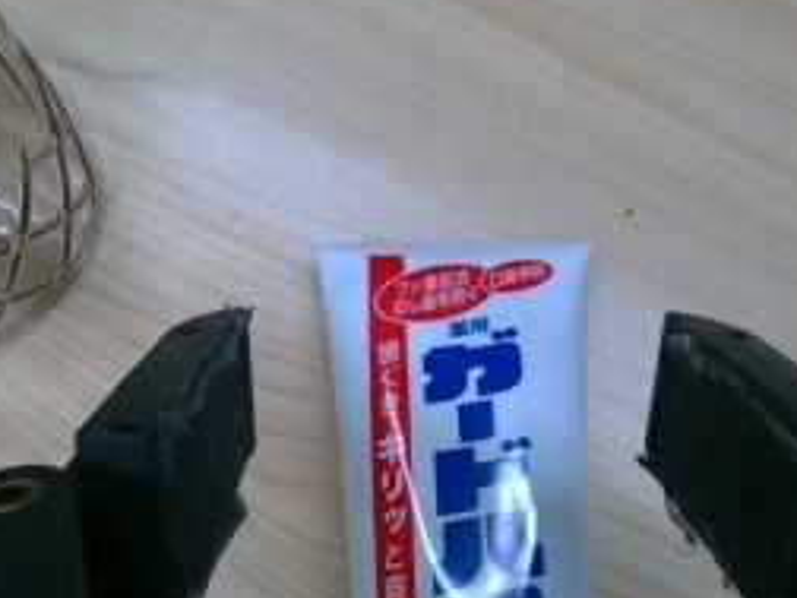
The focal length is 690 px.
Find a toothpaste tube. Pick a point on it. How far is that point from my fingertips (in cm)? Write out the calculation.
Where the fingertips would meet: at (451, 375), depth ≈ 11.2 cm
Toothpaste tube: at (457, 317), depth ≈ 14.0 cm
Forward = object depth − fingertip depth = 14.0 − 11.2 = 2.8 cm
Right of the fingertips ≈ 0.3 cm
Down from the fingertips ≈ -1.0 cm
Total distance = √(forward² + right² + down²) = √(2.8² + 0.3² + (-1.0)²) = 3.0 cm
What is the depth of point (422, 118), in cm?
17.2
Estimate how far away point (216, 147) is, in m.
0.167
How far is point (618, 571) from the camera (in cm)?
14.9
